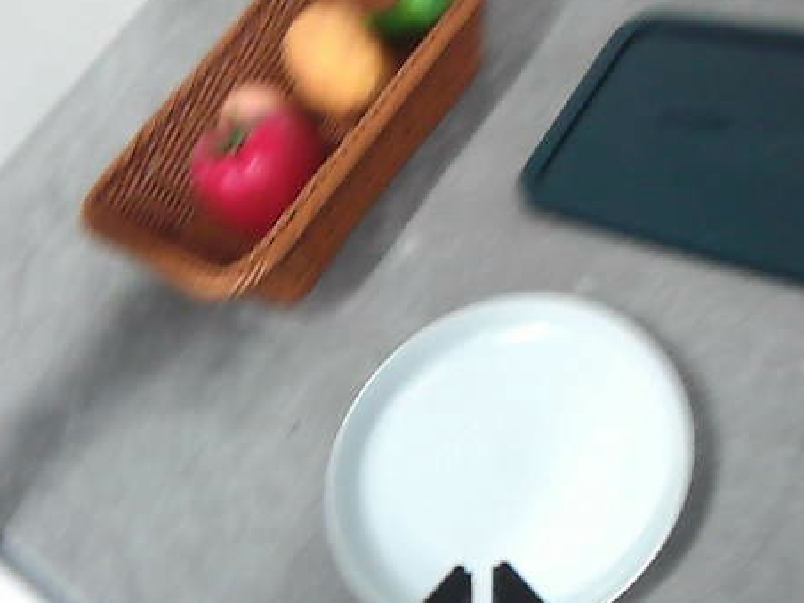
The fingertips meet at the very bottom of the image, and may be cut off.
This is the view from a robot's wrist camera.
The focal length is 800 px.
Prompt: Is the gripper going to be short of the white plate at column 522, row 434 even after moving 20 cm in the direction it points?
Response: Yes.

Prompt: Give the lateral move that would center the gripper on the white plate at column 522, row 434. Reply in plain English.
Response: The arm's lateral step to align the jaws with the white plate at column 522, row 434 is 0.9 in to the right.

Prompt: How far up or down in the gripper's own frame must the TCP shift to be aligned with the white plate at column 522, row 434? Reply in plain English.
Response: For the arm to point straight at the white plate at column 522, row 434, its up/down shift in the gripper frame is 3.7 in down.

